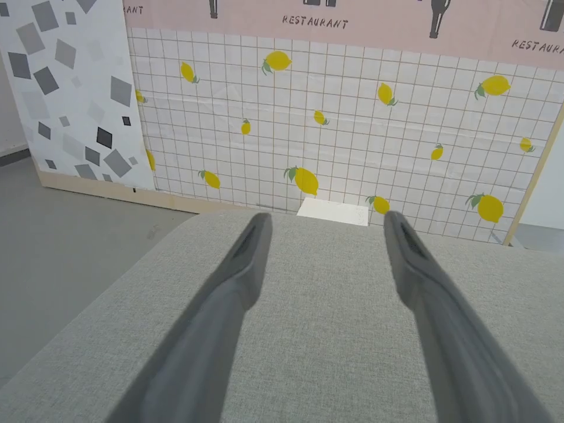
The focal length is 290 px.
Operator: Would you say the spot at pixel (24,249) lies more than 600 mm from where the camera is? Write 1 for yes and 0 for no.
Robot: 1
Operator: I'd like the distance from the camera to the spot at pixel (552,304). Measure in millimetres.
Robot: 285 mm
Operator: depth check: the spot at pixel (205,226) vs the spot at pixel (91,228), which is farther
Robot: the spot at pixel (91,228)
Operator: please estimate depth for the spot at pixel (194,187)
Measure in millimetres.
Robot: 1102 mm
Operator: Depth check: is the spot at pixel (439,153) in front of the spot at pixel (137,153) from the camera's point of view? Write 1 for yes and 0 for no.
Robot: 1
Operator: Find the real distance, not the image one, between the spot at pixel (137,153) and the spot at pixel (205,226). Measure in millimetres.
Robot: 787 mm
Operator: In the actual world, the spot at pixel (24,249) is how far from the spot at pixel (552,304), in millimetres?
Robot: 1349 mm
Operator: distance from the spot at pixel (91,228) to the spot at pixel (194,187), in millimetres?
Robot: 392 mm
